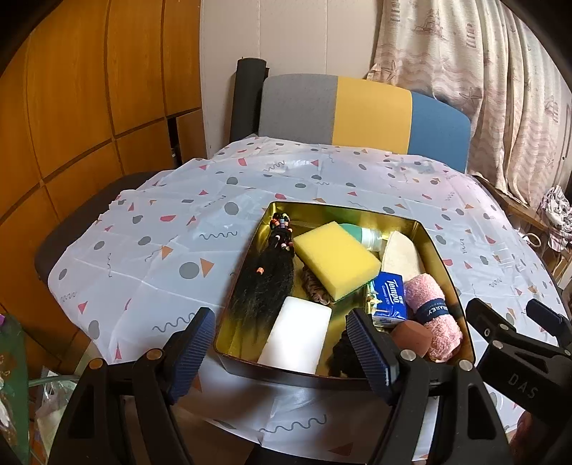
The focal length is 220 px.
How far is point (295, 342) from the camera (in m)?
0.214
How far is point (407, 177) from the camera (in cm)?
68.6
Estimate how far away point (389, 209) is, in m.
0.474
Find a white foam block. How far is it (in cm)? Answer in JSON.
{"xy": [295, 343], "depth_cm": 21.4}
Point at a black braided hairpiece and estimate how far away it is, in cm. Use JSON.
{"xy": [265, 281], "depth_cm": 25.0}
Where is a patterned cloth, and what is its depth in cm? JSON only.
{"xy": [163, 254], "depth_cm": 33.3}
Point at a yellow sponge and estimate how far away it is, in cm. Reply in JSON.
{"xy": [340, 262], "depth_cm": 25.5}
